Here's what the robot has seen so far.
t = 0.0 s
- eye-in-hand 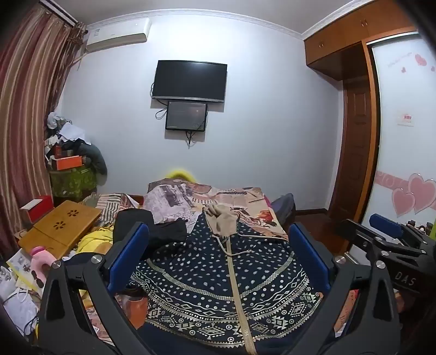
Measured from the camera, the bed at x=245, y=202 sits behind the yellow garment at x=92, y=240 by 56.6 cm.
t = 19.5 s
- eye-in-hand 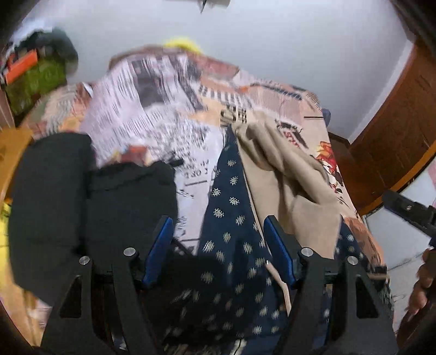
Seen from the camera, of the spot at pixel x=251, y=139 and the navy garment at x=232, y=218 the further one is the spot at pixel x=251, y=139.
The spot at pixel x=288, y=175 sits 18.5 cm from the camera.
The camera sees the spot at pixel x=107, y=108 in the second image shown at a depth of 25.1 cm.
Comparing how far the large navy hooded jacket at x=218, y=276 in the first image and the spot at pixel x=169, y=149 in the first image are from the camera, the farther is the spot at pixel x=169, y=149 in the first image.
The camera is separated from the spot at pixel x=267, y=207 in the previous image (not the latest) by 100.5 cm.
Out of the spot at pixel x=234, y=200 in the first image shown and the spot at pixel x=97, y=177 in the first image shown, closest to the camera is the spot at pixel x=234, y=200 in the first image shown.
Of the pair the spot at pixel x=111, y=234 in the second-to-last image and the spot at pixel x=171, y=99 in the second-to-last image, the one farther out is the spot at pixel x=171, y=99 in the second-to-last image.
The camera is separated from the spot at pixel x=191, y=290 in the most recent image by 12.1 cm.
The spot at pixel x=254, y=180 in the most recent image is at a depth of 20.1 cm.
